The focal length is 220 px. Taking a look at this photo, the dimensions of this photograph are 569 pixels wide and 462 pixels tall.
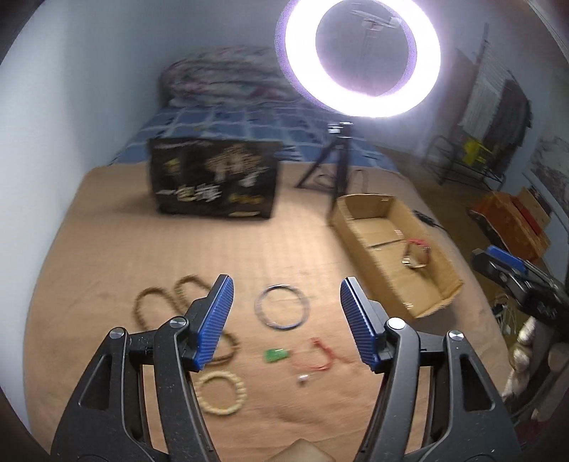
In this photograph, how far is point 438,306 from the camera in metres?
0.265

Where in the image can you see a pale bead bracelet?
[221, 392]

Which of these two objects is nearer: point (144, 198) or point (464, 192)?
point (144, 198)

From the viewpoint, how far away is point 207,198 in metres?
0.370

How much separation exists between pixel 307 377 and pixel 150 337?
0.231 meters

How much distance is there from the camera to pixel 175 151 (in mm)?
316

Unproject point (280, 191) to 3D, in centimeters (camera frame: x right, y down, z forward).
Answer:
(-1.1, -7.5, 48.9)

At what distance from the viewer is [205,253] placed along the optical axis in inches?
13.24

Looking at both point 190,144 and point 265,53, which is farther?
point 265,53

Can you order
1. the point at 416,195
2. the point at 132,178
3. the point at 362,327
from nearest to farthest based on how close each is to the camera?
the point at 362,327 → the point at 132,178 → the point at 416,195

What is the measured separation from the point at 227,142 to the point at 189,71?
2.653 ft

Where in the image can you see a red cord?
(321, 357)

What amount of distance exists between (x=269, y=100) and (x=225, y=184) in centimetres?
84.1

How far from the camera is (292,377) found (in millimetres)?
223

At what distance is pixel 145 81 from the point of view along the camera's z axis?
2.043 ft

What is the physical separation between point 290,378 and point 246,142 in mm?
343

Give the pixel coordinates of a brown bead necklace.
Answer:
(160, 301)

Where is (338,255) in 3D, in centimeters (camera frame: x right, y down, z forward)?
(9.5, 5.6, 38.2)

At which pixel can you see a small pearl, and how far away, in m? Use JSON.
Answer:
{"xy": [302, 379], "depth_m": 0.221}

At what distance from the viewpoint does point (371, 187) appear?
0.581m

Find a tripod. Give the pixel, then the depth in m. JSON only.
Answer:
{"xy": [342, 163], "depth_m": 0.397}

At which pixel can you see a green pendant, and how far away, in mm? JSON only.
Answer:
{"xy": [275, 354], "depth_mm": 243}

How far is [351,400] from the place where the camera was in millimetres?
205
